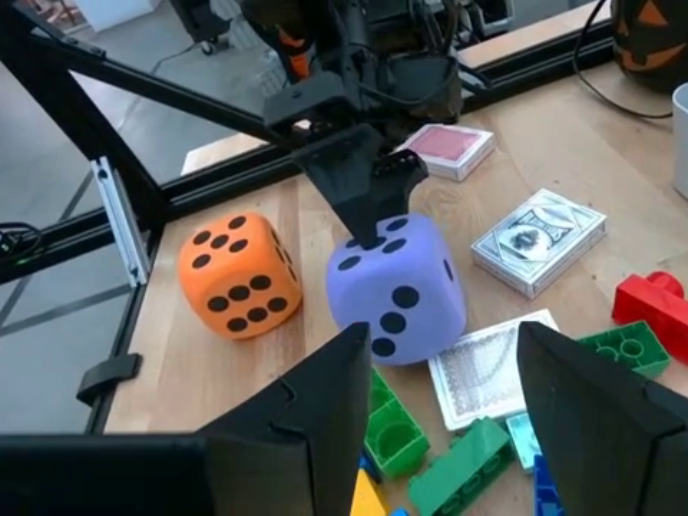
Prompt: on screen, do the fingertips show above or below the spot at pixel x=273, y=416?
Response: above

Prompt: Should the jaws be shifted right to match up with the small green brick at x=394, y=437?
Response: no

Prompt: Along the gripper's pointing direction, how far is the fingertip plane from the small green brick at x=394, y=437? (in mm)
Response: 124

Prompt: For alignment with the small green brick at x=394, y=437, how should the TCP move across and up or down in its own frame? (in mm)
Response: left by 14 / down by 139

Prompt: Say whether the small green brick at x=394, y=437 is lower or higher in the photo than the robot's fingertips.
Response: lower

